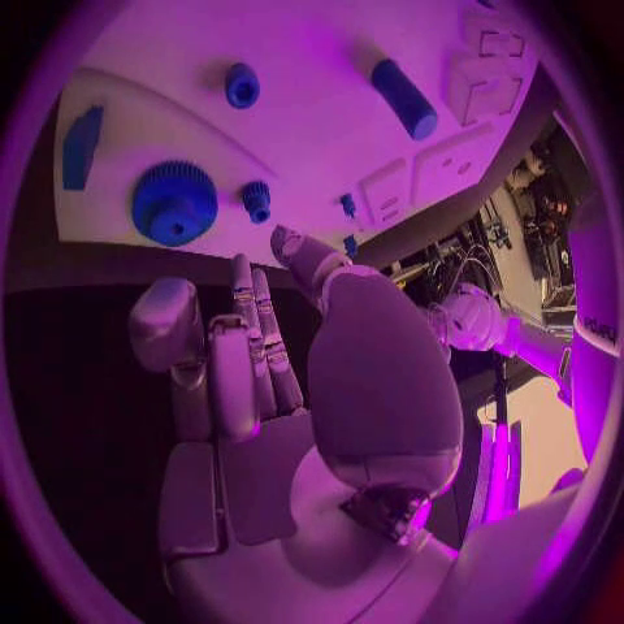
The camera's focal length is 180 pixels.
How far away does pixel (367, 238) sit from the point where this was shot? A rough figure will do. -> 0.31 m
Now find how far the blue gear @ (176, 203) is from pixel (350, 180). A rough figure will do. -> 0.15 m
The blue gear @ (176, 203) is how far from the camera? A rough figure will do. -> 0.08 m
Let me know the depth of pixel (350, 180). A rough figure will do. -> 0.15 m
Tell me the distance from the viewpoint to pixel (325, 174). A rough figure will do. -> 0.14 m
